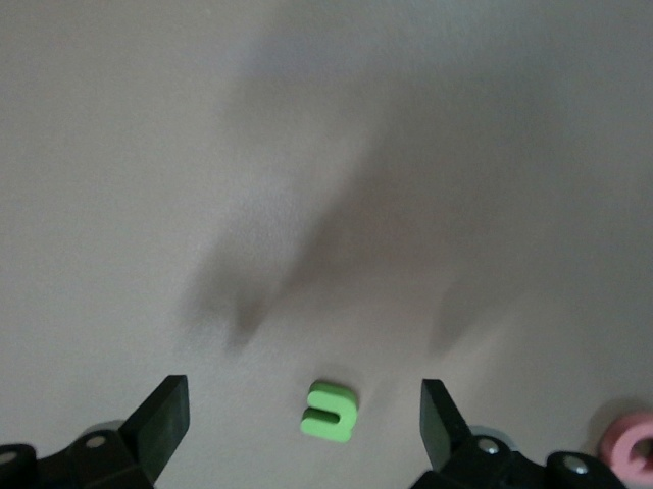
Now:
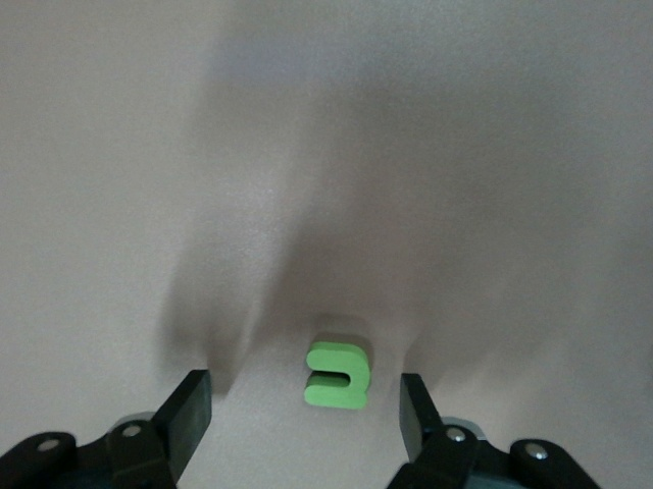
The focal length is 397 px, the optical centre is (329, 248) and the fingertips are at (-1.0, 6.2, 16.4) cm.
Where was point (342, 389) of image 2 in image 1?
[332, 425]
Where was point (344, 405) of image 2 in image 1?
[332, 438]
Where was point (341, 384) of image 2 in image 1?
[332, 421]
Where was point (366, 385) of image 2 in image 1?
[352, 424]
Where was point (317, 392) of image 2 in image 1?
[311, 424]
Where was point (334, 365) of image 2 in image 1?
[328, 404]
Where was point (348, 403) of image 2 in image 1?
[335, 437]
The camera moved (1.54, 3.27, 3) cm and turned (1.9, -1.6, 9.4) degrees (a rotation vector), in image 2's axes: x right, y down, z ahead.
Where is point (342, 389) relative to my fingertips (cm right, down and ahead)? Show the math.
Same point in image 1: (332, 425)
Lens distortion: small
With the camera's turn undone = (332, 425) rotated by (-1.9, 1.6, -9.4) degrees = (374, 437)
Disparity in y = 437 - 389 = 48 px
Pixels from centre = 437 - 248 = 189 px
Depth = (focal length * move down - pixels from centre * move ahead) / disparity = (397 * 3.27 - 189 * 3) / 48 = (1298.19 - 567) / 48 = 731.19 / 48 = 15.2 cm
Right of the camera = (x - centre x) * depth / focal length = (342 - 329) * 15.2 / 397 = 0.5 cm
Down from the camera = (y - centre y) * depth / focal length = (389 - 248) * 15.2 / 397 = 5.4 cm
Offset = (right, down, depth) - fingertips = (0.5, 5.4, 15.2) - (-1.0, 6.2, 16.4) = (1.5, -0.8, -1.2) cm
Is that point where the fingertips would close? yes
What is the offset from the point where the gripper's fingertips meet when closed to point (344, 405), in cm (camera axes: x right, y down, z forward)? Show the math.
Same point in image 1: (332, 438)
Lens distortion: small
With the camera's turn undone = (332, 438) rotated by (-1.9, 1.6, -9.4) degrees = (376, 451)
Disparity in y = 451 - 405 = 46 px
Pixels from centre = 451 - 248 = 203 px
Depth = (focal length * move down - pixels from centre * move ahead) / disparity = (397 * 3.27 - 203 * 3) / 46 = (1298.19 - 609) / 46 = 689.19 / 46 = 15.0 cm
Right of the camera = (x - centre x) * depth / focal length = (344 - 329) * 15.0 / 397 = 0.6 cm
Down from the camera = (y - centre y) * depth / focal length = (405 - 248) * 15.0 / 397 = 5.9 cm
Offset = (right, down, depth) - fingertips = (0.6, 5.9, 15.0) - (-1.0, 6.2, 16.4) = (1.6, -0.3, -1.4) cm
Is that point where the fingertips would close? yes
